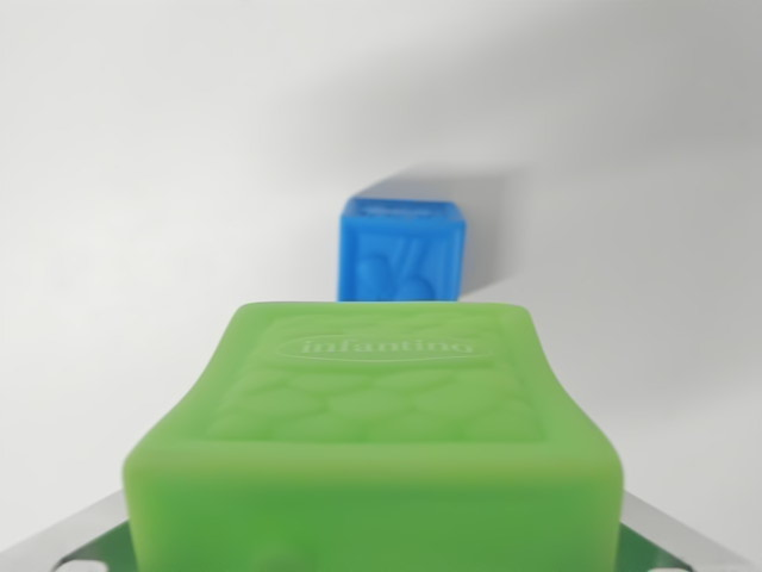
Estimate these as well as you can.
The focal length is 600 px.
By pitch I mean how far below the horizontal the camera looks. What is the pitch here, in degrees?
74 degrees
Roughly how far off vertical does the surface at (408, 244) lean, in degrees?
87 degrees
